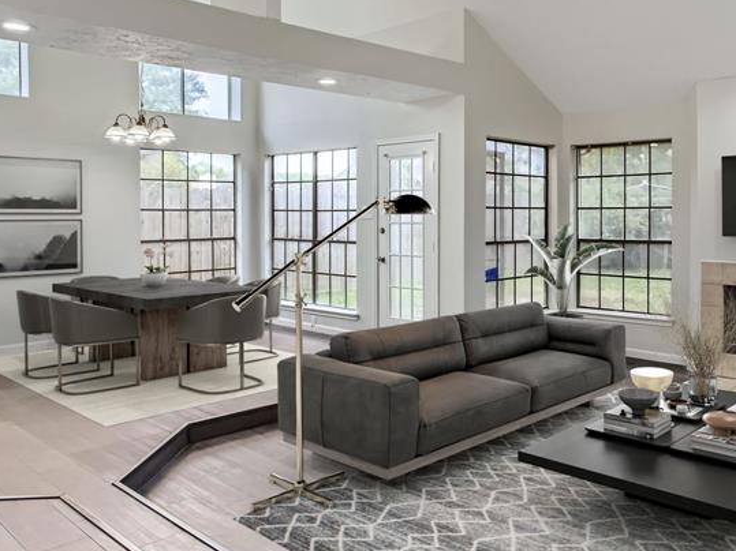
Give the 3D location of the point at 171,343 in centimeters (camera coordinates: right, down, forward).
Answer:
(-159, 54, 633)

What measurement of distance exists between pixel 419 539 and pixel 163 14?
334 cm

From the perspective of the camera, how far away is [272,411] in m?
5.10

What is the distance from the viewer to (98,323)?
5.70 m

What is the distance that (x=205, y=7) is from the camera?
4.59 metres

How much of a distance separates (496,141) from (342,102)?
77.9 inches

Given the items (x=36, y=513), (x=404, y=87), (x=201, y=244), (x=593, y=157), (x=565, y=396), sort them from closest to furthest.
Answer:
(x=36, y=513) → (x=565, y=396) → (x=404, y=87) → (x=593, y=157) → (x=201, y=244)

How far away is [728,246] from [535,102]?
2.39 metres

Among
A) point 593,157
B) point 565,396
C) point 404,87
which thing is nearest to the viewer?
point 565,396

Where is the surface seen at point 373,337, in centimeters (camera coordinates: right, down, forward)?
(6, 37, 438)

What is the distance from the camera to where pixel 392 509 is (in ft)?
11.6

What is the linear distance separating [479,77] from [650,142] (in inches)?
71.8

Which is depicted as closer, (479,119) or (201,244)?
(479,119)

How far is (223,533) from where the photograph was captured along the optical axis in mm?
3336

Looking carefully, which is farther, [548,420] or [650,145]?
[650,145]

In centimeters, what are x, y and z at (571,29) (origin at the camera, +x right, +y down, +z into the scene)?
(179, -218, 583)

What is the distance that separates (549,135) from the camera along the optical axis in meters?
6.96

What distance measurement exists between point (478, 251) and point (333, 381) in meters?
2.82

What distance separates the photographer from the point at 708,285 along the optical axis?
5756 mm

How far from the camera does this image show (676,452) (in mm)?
3149

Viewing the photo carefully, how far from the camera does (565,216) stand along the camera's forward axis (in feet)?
23.5

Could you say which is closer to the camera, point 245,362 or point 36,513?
point 36,513

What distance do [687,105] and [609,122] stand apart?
2.73 ft
